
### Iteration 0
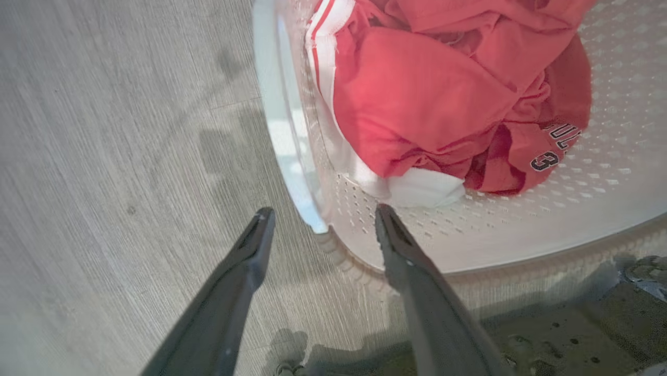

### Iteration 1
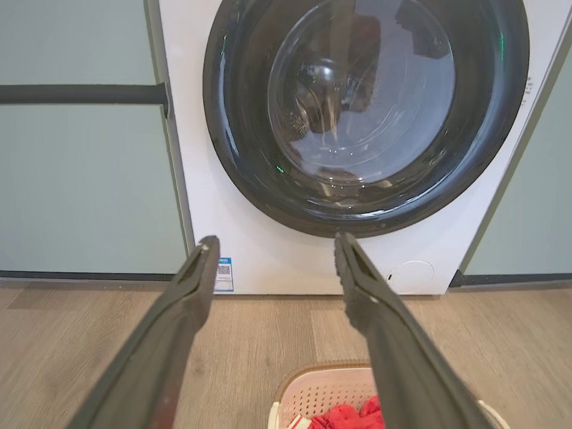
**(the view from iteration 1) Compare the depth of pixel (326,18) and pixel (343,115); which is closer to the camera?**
Should be pixel (326,18).

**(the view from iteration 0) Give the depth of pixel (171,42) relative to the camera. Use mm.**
Around 248 mm.

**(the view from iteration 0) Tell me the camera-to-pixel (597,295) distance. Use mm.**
Roughly 344 mm from the viewpoint.

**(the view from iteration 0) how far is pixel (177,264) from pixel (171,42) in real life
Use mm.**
approx 259 mm

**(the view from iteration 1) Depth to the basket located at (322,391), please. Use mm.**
Close to 466 mm.

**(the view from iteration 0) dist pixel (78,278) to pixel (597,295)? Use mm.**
Just about 714 mm.

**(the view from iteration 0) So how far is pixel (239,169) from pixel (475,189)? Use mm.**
Roughly 243 mm.

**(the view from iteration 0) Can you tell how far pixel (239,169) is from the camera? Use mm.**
Depth: 292 mm.

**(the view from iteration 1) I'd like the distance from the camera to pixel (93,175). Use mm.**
The camera is 534 mm from pixel (93,175).

